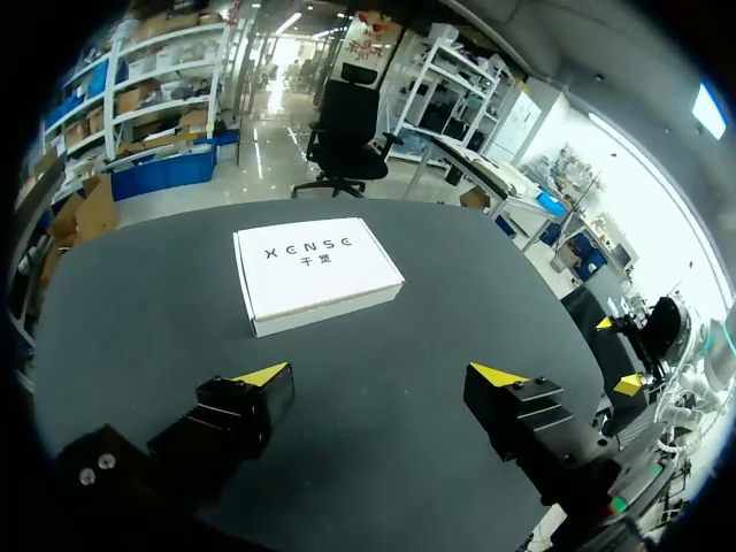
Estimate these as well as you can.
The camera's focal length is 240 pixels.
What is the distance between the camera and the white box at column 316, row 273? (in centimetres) About 29.4 cm from the camera.
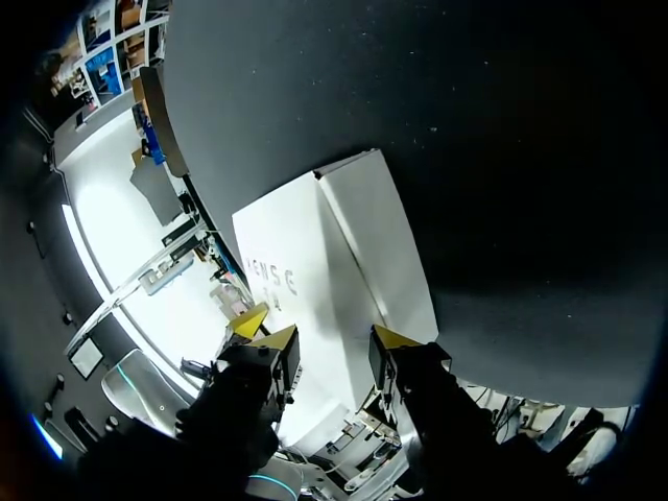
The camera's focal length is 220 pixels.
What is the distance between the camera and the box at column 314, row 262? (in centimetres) About 10.2 cm from the camera.
